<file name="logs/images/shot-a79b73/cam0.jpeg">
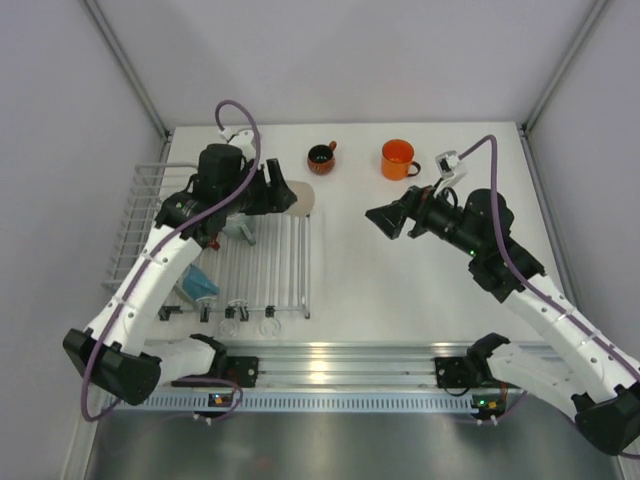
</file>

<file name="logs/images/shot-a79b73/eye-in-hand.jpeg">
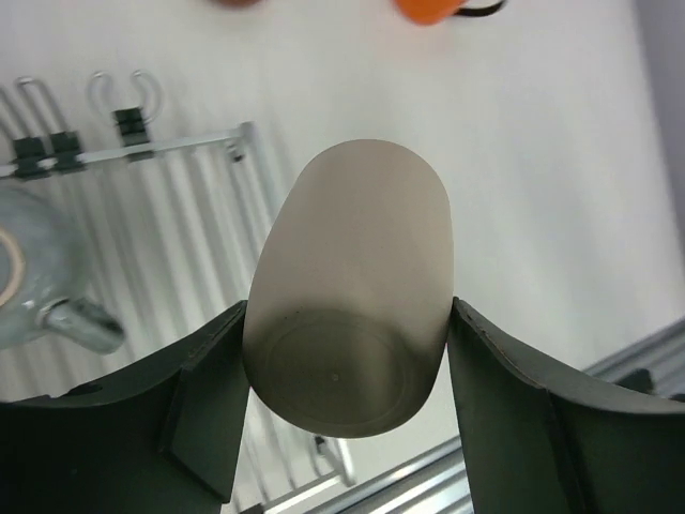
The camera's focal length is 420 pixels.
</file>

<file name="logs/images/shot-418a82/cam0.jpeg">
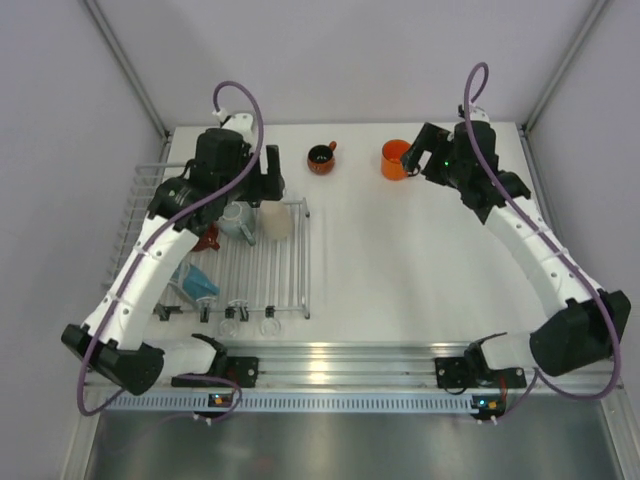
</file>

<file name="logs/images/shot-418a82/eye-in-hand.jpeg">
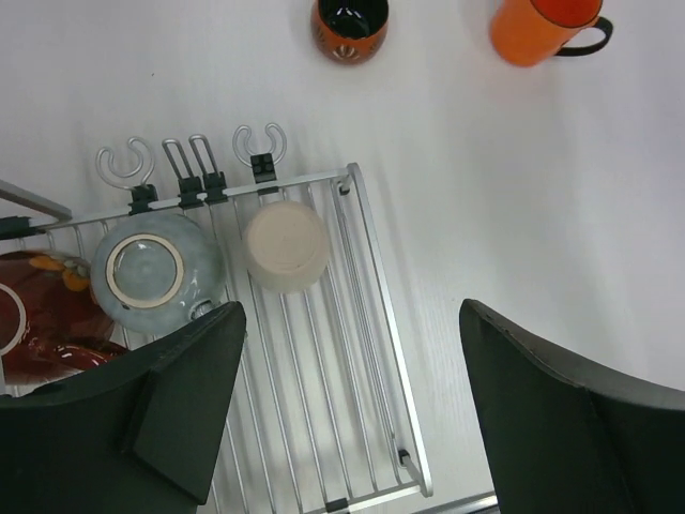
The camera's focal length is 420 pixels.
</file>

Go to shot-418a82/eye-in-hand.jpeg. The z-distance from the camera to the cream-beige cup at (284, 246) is 29.1 centimeters.
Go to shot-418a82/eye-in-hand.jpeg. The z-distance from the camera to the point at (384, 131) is 47.2 centimeters.
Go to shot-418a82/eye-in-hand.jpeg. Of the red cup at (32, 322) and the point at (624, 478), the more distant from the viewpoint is the red cup at (32, 322).
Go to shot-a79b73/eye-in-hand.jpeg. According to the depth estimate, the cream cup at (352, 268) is 11.0 centimeters from the camera.
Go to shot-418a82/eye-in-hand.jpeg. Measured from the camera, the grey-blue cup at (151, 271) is 29.7 centimeters away.
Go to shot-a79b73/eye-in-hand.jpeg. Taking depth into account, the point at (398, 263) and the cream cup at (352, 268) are 1.4 centimeters apart.
